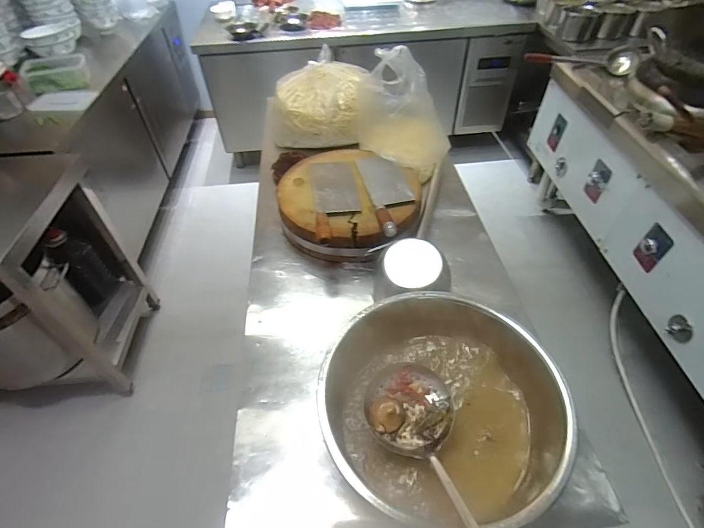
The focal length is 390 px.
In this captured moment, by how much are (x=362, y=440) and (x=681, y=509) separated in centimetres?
134.5

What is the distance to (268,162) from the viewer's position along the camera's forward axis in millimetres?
1250

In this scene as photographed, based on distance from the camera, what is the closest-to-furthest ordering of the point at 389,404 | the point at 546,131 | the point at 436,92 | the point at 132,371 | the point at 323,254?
the point at 389,404 < the point at 323,254 < the point at 132,371 < the point at 546,131 < the point at 436,92

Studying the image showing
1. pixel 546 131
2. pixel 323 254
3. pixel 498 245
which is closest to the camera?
pixel 323 254

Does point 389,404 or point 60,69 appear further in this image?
point 60,69

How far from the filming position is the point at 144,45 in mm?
2373

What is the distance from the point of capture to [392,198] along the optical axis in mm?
963

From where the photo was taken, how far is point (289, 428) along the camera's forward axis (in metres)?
0.684

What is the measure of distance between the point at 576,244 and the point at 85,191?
85.66 inches

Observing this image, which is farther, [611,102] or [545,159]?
[545,159]

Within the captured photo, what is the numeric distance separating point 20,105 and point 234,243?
1.076 m

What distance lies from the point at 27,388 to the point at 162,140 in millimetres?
1410

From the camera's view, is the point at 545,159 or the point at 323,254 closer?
the point at 323,254

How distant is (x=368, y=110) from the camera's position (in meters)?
1.107

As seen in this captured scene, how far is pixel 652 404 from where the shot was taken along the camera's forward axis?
1.557 m

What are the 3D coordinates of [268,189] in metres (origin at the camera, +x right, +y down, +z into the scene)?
(-0.245, -0.219, 1.150)

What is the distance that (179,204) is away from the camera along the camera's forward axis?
2.415 metres

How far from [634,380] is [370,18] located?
2437 mm

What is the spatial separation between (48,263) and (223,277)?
0.833 metres

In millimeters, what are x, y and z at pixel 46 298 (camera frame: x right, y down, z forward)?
(-959, 109, 1225)

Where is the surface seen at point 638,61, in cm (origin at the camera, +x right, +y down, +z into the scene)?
(124.6, -87.9, 170.2)

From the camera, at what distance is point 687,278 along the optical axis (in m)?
1.150

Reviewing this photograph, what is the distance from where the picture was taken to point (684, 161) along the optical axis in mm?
1214
